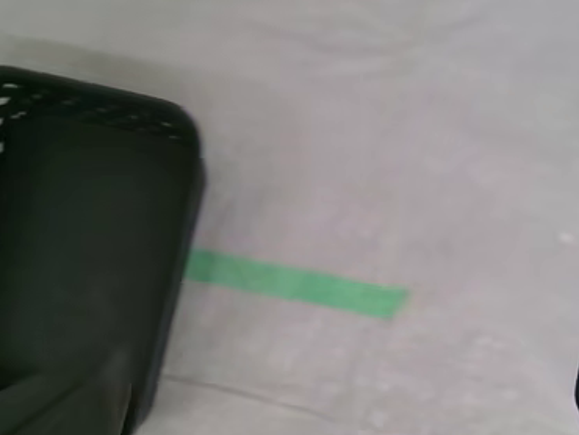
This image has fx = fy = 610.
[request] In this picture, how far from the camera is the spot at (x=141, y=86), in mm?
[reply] 381
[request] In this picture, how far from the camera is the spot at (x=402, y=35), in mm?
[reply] 382
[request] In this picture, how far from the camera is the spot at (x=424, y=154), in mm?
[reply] 371
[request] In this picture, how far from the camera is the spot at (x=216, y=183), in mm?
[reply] 372
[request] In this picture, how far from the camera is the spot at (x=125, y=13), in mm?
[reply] 388
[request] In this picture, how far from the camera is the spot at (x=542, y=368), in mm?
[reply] 350
